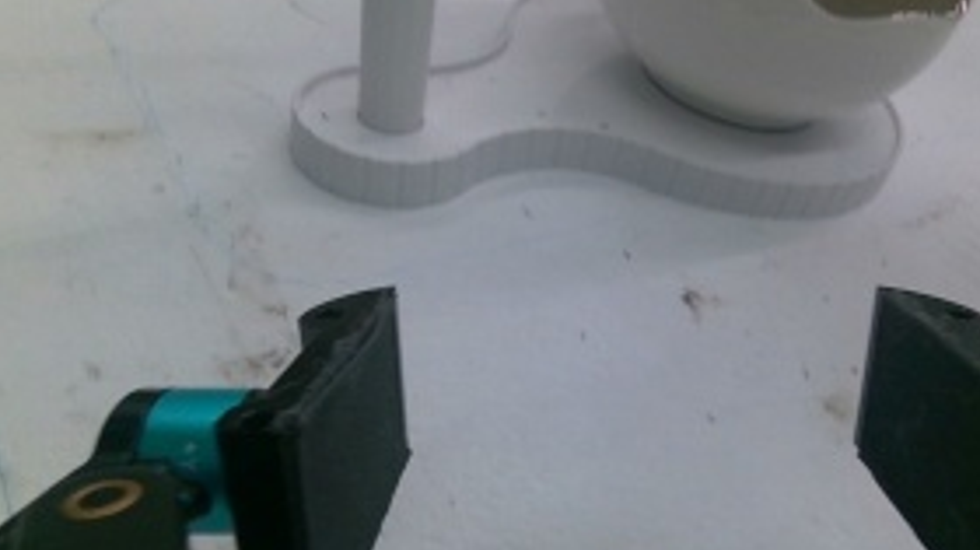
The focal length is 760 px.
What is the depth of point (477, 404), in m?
0.178
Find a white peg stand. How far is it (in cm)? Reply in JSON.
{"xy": [547, 103], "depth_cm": 25.7}
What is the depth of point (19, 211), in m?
0.187
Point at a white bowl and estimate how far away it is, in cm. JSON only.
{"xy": [782, 8], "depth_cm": 22.3}
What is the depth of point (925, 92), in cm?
39.3
